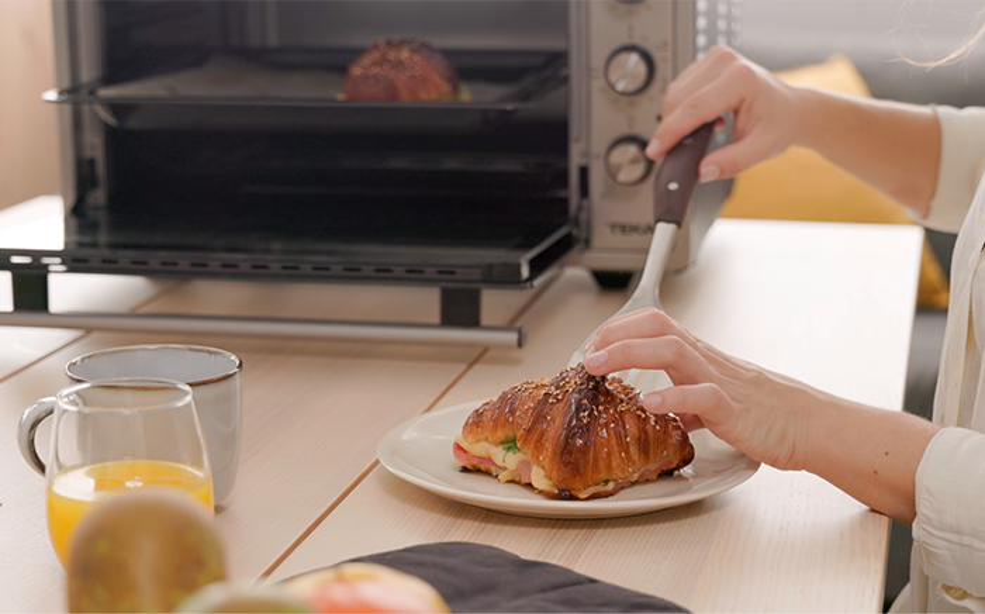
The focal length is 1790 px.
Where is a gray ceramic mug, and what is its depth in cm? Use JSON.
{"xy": [179, 368], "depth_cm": 103.4}
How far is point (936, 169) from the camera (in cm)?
143.2
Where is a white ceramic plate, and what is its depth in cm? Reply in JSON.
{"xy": [483, 490], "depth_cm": 101.6}
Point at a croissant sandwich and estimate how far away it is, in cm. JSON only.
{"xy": [572, 435], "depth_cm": 100.4}
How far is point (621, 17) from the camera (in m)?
1.415
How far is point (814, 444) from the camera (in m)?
1.036
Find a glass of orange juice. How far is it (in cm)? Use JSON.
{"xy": [118, 448], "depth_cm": 88.1}
